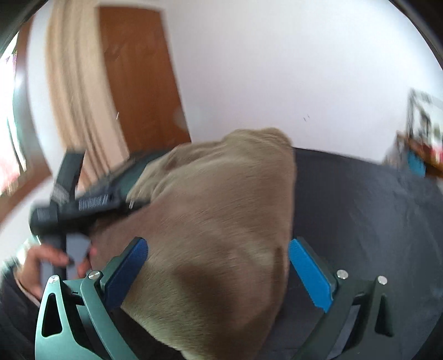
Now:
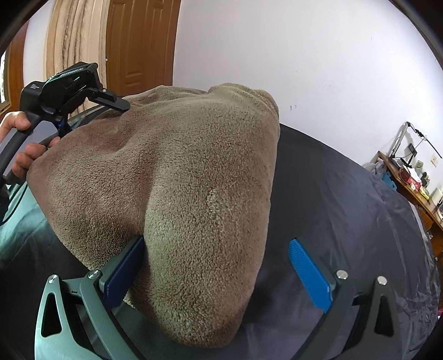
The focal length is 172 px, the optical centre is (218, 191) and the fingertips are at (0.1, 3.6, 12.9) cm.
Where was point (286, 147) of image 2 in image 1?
[306, 172]
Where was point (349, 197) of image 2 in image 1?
[374, 205]
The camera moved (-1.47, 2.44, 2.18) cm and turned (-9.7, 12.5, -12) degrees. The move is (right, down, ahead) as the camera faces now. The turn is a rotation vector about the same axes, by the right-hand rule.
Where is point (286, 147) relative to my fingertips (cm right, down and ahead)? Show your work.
Same point in image 1: (306, 172)
Lens distortion: too large to triangulate
Depth ≈ 29.8 cm
Right of the camera ≈ 12.9 cm
Down from the camera ≈ -8.2 cm
Offset = (right, down, depth) − fingertips = (12.9, -8.2, 29.8) − (0.1, 3.6, 12.9) = (12.8, -11.8, 16.9) cm
If I closed now, would that point be between the fingertips? no
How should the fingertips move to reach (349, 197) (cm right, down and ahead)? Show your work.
Same point in image 1: (374, 205)
Lens distortion: too large to triangulate
Depth ≈ 22.5 cm
Right of the camera ≈ 21.9 cm
Down from the camera ≈ 1.0 cm
Offset = (right, down, depth) − fingertips = (21.9, 1.0, 22.5) − (0.1, 3.6, 12.9) = (21.8, -2.6, 9.6) cm
If I closed now, would that point be between the fingertips? no
